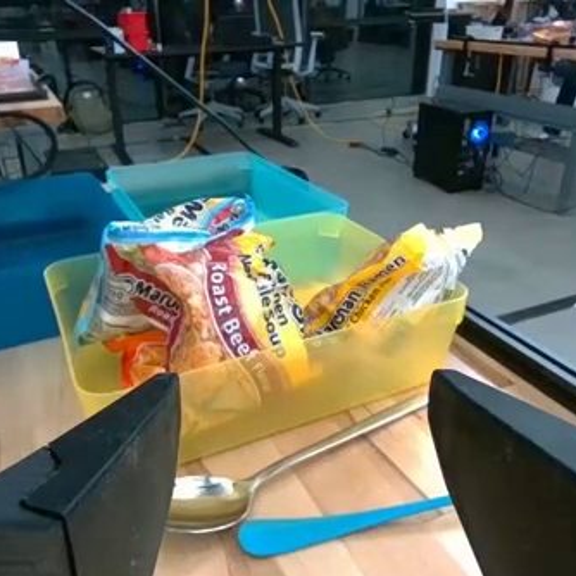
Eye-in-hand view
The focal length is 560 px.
the yellow snack bag at (407, 276) lateral side vs the fingertips = Right.
finger-to-yellow bin at (376, 359) gap = 9.6 in.
end effector approach distance the yellow snack bag at (407, 276) = 8.6 in.
